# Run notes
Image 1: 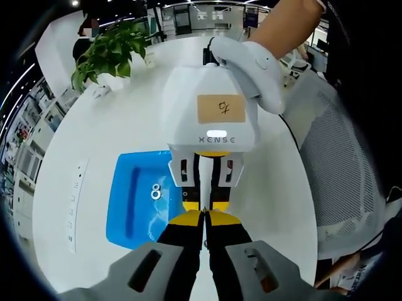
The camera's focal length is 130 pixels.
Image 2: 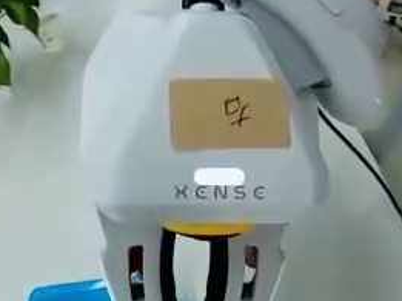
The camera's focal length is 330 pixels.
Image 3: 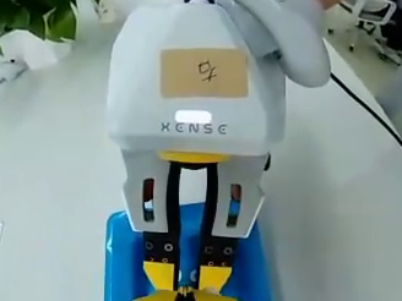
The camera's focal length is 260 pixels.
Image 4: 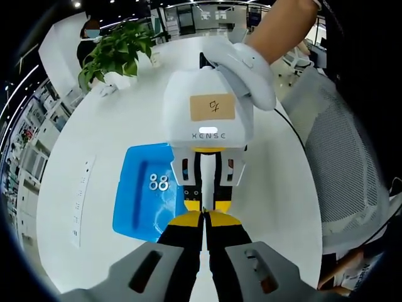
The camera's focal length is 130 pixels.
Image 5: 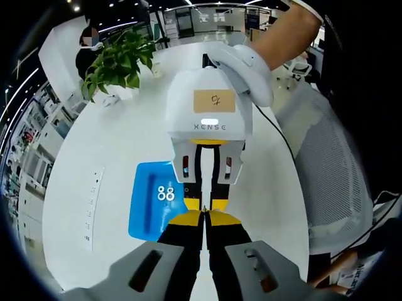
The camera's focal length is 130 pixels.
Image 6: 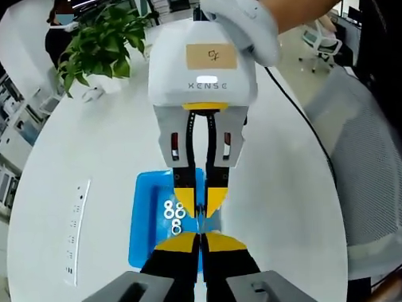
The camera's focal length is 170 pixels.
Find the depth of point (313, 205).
25.1 cm
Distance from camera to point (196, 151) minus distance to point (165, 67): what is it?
28.6 cm
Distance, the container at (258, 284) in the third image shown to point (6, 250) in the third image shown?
28.6 cm
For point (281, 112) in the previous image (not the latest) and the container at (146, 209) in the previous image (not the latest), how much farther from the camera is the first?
10.1 cm
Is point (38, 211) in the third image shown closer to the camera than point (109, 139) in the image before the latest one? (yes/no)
Yes
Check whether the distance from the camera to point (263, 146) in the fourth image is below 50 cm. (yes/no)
Yes
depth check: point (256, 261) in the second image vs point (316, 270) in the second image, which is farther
Point (316, 270) in the second image
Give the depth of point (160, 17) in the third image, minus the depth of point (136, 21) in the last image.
-34.7 cm
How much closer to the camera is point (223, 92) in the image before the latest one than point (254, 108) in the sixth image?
33.0 cm
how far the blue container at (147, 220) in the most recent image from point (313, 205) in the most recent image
31.1 cm
